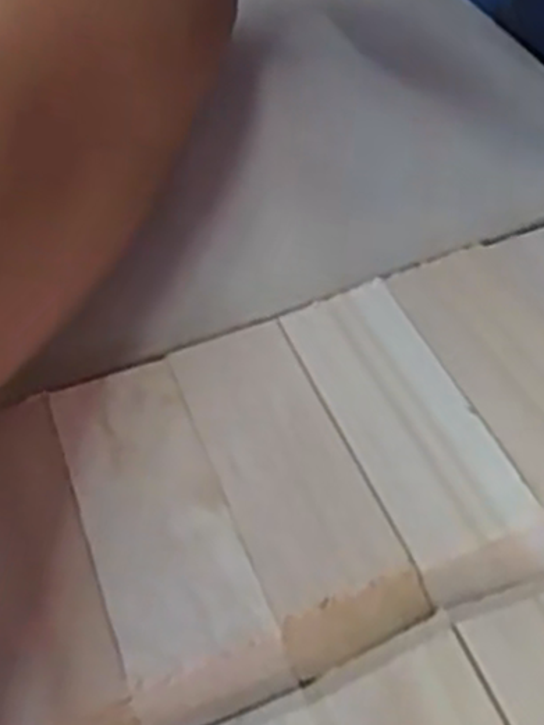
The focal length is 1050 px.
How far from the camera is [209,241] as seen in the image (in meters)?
0.308

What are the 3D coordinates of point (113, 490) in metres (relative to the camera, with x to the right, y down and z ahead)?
(-0.035, 0.028, 0.239)

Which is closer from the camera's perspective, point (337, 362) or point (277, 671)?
point (277, 671)

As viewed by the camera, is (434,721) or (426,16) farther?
(426,16)

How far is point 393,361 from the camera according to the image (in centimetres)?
25.6

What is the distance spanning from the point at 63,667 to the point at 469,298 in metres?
0.131

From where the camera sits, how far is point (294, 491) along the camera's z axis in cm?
23.3

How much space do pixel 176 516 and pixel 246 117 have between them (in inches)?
6.43

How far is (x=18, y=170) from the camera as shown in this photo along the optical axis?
0.225 meters

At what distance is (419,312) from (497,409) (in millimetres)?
39

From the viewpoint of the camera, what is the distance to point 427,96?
352 millimetres

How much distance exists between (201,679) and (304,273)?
122mm

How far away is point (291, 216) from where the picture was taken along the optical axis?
31.6 cm

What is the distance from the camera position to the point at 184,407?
0.255 meters

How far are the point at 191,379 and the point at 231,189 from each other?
86mm

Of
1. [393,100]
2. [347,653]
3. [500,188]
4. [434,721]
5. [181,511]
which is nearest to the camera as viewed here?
[434,721]

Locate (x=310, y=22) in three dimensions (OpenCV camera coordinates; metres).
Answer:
(0.014, -0.127, 0.383)

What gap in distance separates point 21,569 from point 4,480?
0.023m

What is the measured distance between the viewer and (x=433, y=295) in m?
0.272

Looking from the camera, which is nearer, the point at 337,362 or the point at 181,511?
the point at 181,511

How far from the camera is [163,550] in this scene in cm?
22.6

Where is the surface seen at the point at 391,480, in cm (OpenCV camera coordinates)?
(2.6, 2.6, 23.1)

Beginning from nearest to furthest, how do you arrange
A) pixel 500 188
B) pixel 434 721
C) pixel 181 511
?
pixel 434 721 < pixel 181 511 < pixel 500 188
